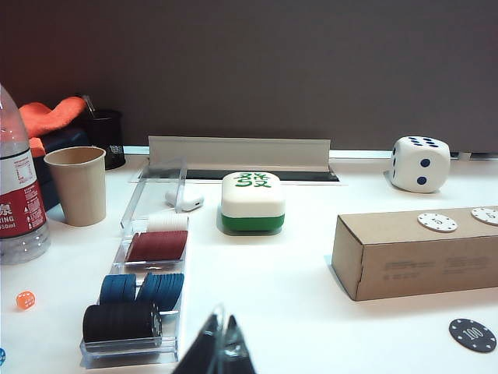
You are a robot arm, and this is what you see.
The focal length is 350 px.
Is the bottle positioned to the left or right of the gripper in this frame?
left
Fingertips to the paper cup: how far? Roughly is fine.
430 mm
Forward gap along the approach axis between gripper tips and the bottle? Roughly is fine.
261 mm
